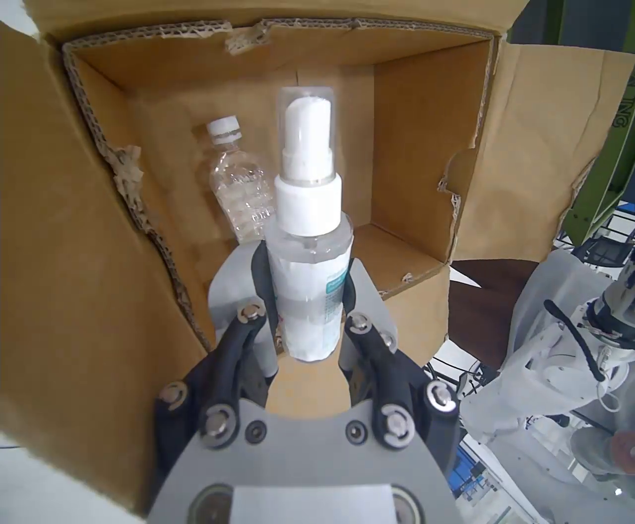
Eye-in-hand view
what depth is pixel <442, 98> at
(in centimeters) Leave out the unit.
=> 23.4
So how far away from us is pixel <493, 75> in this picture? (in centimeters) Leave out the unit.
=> 19.0
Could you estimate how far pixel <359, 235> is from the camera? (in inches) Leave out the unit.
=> 14.7
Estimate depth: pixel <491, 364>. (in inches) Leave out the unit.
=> 24.3
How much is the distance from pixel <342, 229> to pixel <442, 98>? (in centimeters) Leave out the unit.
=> 24.0
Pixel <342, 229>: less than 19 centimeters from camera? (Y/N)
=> Y
